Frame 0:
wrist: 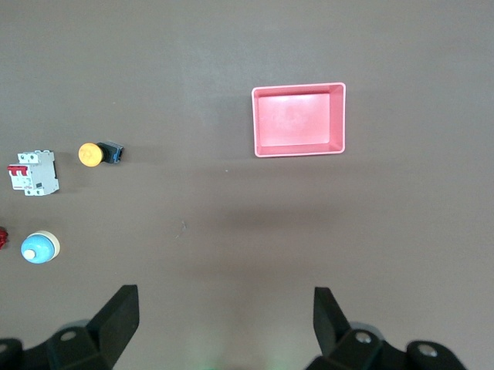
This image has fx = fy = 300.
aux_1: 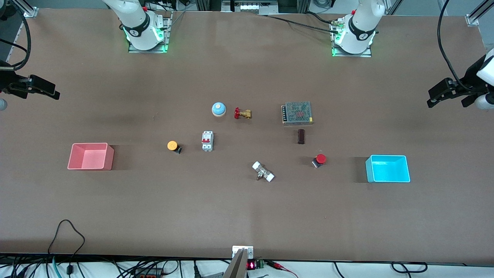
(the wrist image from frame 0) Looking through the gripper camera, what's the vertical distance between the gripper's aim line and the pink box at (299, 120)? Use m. 0.133 up
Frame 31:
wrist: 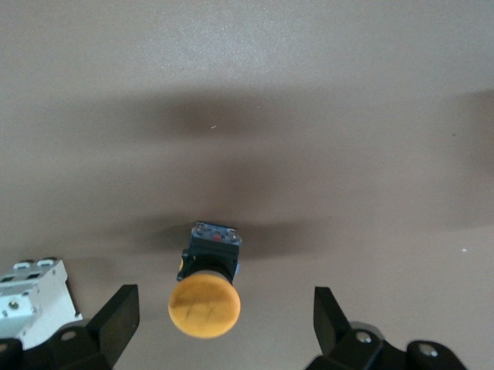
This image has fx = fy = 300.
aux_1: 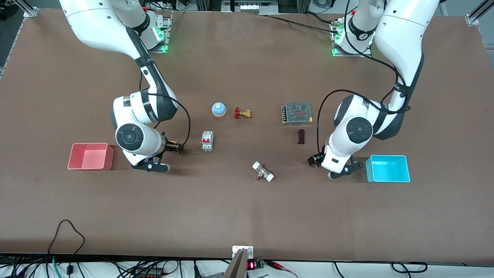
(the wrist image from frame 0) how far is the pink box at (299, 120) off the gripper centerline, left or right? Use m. 0.106 to the right
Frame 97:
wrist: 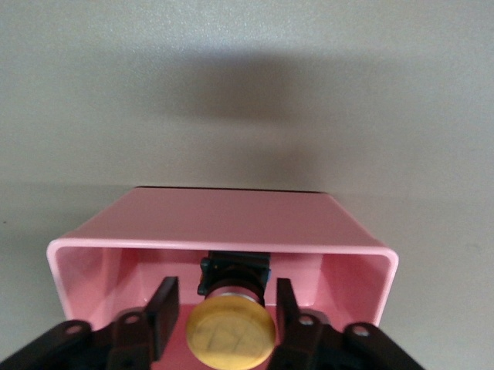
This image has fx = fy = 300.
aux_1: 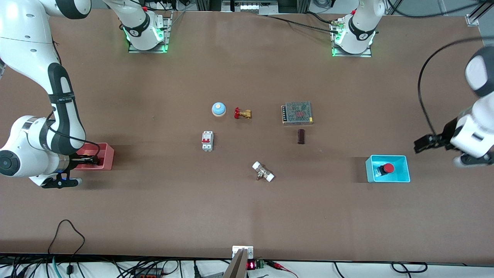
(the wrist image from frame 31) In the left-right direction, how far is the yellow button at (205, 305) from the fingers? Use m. 0.012 to the left
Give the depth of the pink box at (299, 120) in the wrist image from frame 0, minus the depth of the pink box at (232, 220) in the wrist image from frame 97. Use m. 0.390
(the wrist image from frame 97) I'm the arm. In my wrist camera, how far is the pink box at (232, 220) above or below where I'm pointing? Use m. 0.045 up
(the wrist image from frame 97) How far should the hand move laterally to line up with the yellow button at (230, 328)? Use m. 0.003 to the right
